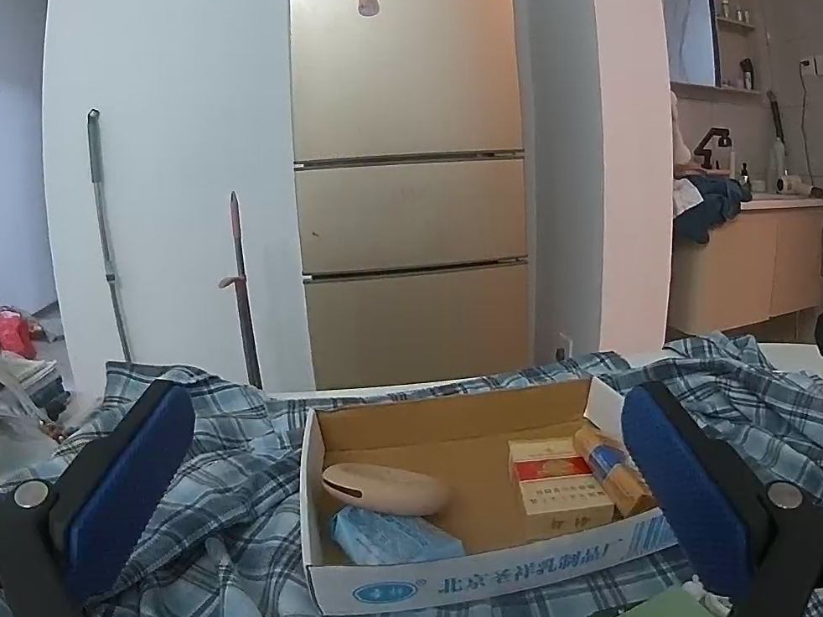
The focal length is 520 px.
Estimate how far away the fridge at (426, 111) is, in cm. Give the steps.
Real span ~ 51.2 cm
Endpoints: (293, 117), (520, 107)
Span in pixels = sqrt((520 - 293)**2 + (117 - 107)**2) = 227 px
Distance from the camera = focal length * real span / span in pixels = 520 * 51.2 / 227 = 117.3 cm
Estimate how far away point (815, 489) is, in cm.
23.7
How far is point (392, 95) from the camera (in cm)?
109.8
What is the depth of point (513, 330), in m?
1.206
